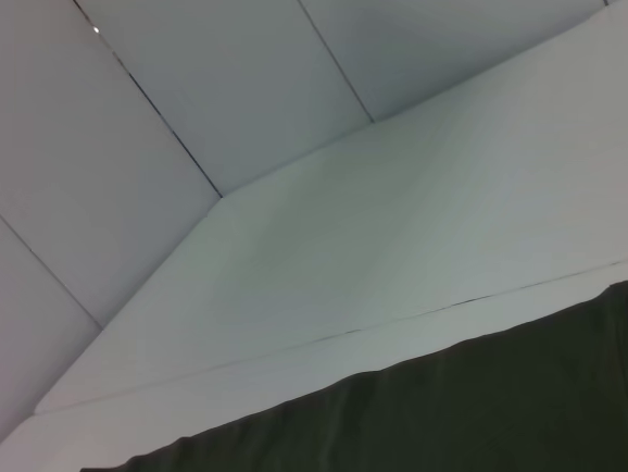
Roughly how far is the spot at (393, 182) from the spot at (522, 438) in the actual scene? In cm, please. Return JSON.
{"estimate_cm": 50.4}
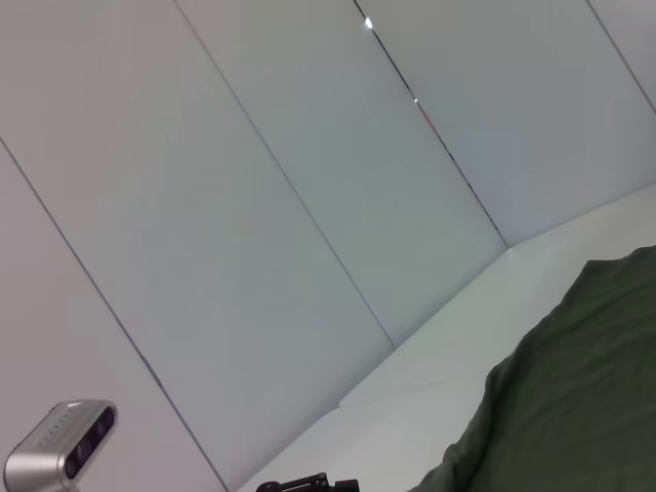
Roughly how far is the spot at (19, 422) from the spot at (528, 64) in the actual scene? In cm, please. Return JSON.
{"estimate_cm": 98.0}
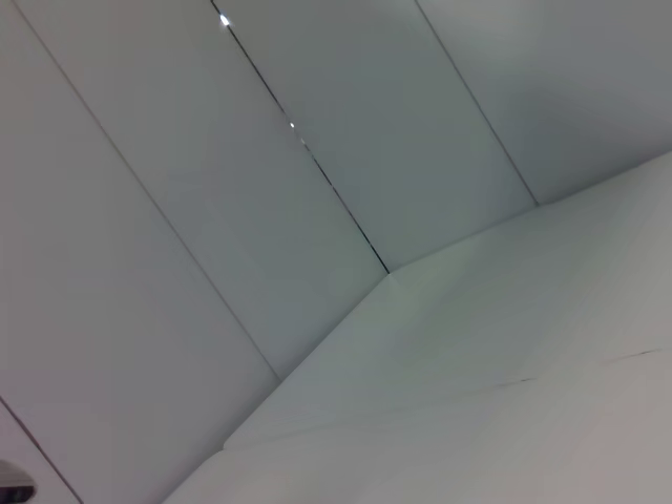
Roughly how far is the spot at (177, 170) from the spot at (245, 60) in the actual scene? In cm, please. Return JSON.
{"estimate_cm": 31.3}
